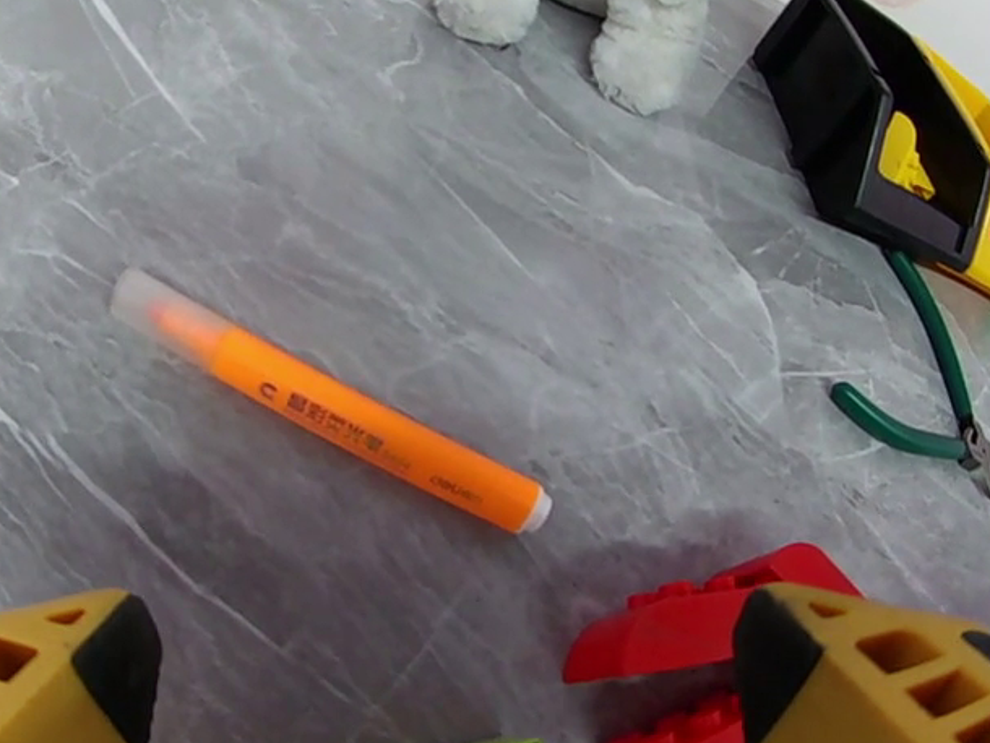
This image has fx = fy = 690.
the orange marker, width 1.5 centimetres.
